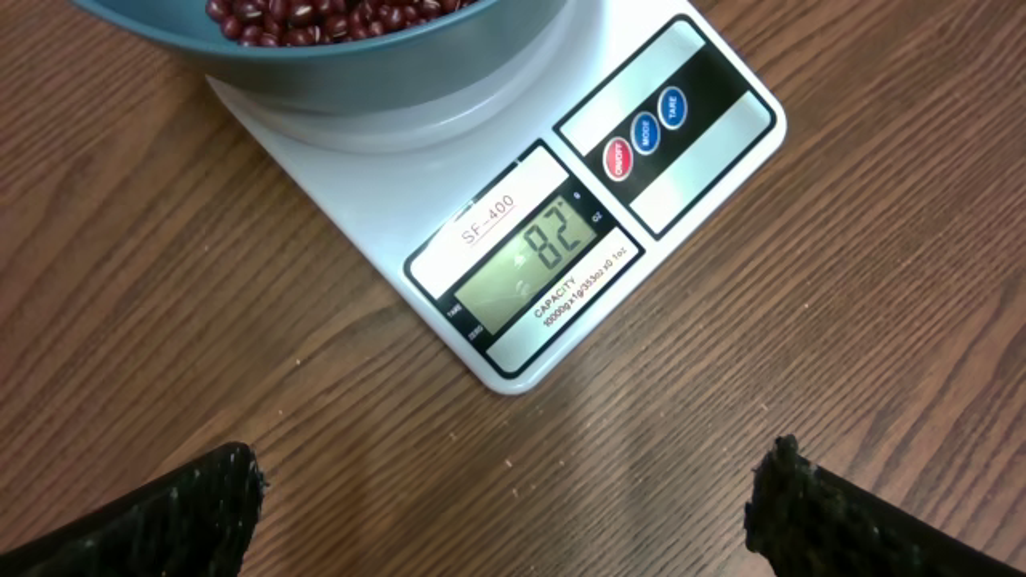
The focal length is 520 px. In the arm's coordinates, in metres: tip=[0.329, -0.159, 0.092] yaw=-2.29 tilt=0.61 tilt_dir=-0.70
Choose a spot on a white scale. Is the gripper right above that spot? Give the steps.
White scale: at (515, 193)
Spot straight below the gripper: (514, 423)
Offset right in the image ~ -0.001 m
Offset up in the image ~ 0.080 m
Image right, in the arm's axes = (cos(yaw), sin(yaw)) = (cos(-2.29), sin(-2.29)) = (-0.659, -0.752)
Image up, in the arm's axes = (-sin(yaw), cos(yaw)) = (0.752, -0.659)
Move = offset right * image right + offset up * image up = -0.001 * (-0.659, -0.752) + 0.080 * (0.752, -0.659) = (0.061, -0.052) m
Goal = tip + move = (0.329, -0.159) + (0.061, -0.052) = (0.390, -0.211) m
Length of the move = sqrt(0.061**2 + (-0.052)**2) = 0.080 m
Lined up (within 0.02 m)? 0.080 >= 0.02, so no
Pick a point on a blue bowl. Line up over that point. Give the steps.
Blue bowl: at (387, 72)
Spot straight below the gripper: (514, 423)
Offset right in the image ~ -0.030 m
Offset up in the image ~ 0.086 m
Image right, in the arm's axes = (cos(yaw), sin(yaw)) = (cos(-2.29), sin(-2.29)) = (-0.659, -0.752)
Image up, in the arm's axes = (-sin(yaw), cos(yaw)) = (0.752, -0.659)
Move = offset right * image right + offset up * image up = -0.030 * (-0.659, -0.752) + 0.086 * (0.752, -0.659) = (0.084, -0.034) m
Goal = tip + move = (0.329, -0.159) + (0.084, -0.034) = (0.413, -0.193) m
Length of the move = sqrt(0.084**2 + (-0.034)**2) = 0.091 m
Already lined up (within 0.02 m)? 0.091 >= 0.02, so no
